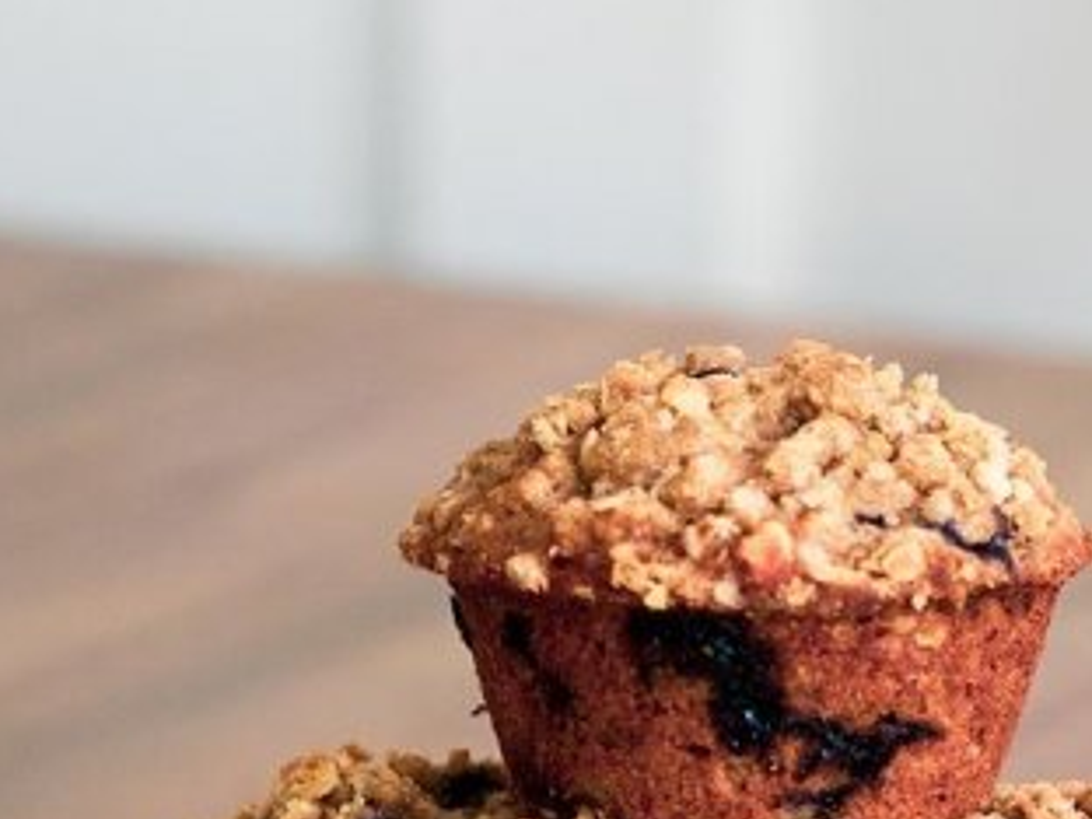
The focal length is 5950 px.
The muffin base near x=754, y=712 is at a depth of 66.0 cm.
